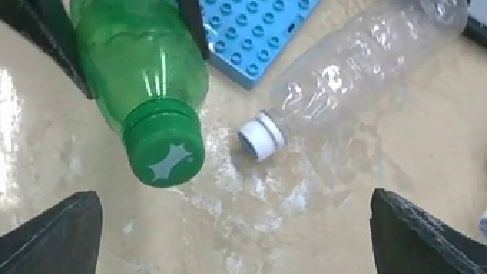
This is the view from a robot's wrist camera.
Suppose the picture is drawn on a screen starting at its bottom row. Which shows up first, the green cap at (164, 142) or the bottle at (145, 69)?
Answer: the green cap
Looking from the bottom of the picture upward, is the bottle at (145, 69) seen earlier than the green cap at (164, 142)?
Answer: no
